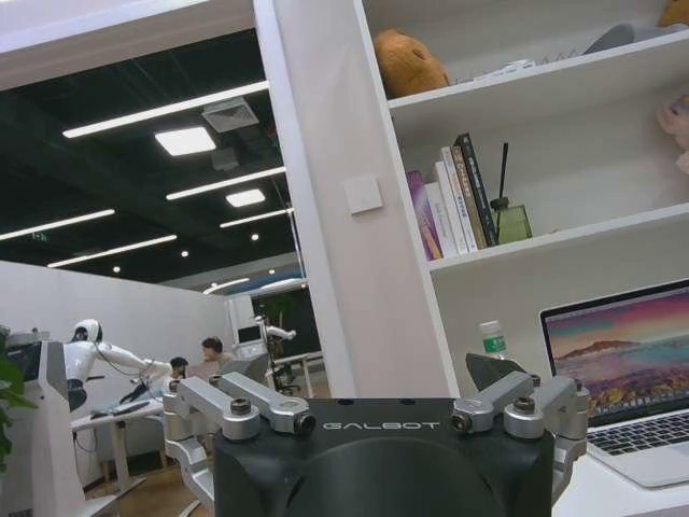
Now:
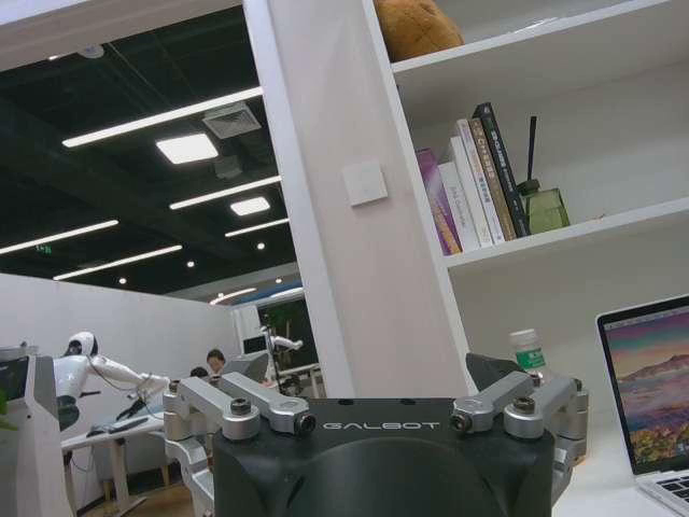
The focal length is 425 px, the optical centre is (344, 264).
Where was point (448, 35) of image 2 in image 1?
[435, 76]
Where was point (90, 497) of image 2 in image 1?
[92, 476]
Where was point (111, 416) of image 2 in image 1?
[115, 399]
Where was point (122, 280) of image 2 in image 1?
[116, 268]
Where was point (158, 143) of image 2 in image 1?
[157, 135]
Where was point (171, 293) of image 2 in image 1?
[166, 282]
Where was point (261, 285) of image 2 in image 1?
[253, 276]
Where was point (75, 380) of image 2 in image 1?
[83, 365]
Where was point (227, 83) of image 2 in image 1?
[226, 78]
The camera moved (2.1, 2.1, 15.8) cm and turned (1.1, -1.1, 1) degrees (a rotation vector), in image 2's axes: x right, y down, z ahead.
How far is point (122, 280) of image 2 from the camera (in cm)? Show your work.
In image 1: (116, 268)
Lens distortion: small
With the camera's turn undone = (116, 268) rotated by (-1.1, 1.1, -1) degrees = (126, 280)
Parallax in x = 126 - 122 = 4 px, too small to triangulate
Depth ≈ 665.5 cm
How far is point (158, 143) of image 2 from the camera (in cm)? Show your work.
In image 1: (157, 135)
Lens distortion: small
With the camera's turn undone = (157, 135) rotated by (-1.1, 1.1, -1) degrees = (166, 148)
Parallax in x = 166 - 158 = 8 px, too small to triangulate
Depth ≈ 458.5 cm
